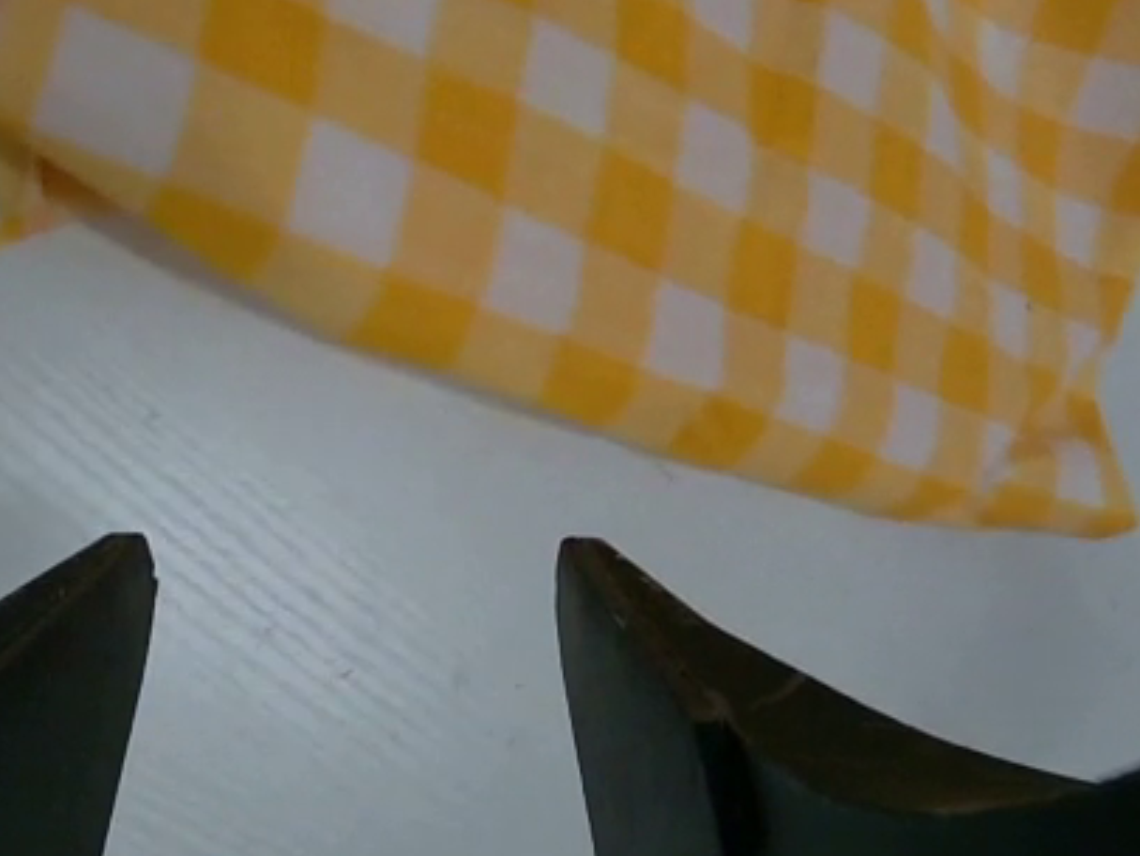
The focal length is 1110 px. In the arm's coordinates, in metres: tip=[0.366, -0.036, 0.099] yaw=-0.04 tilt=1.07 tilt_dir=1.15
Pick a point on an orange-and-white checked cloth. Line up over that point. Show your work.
Orange-and-white checked cloth: pixel (736, 94)
Spot straight below the gripper: (125, 520)
Error right in the picture ≈ 0.163 m
Error up in the picture ≈ 0.115 m
Picture right, in the arm's axes = (cos(yaw), sin(yaw)) = (cos(-0.04), sin(-0.04)) = (0.999, -0.040)
Picture up, in the arm's axes = (-sin(yaw), cos(yaw)) = (0.040, 0.999)
Move = error right × picture right + error up × picture up = 0.163 × (0.999, -0.040) + 0.115 × (0.040, 0.999) = (0.167, 0.108) m
Goal = tip + move = (0.366, -0.036) + (0.167, 0.108) = (0.533, 0.072) m
Distance to move = √(0.167² + 0.108²) = 0.199 m
Lined up before moving (within 0.02 m)? 0.199 ≥ 0.02, so no
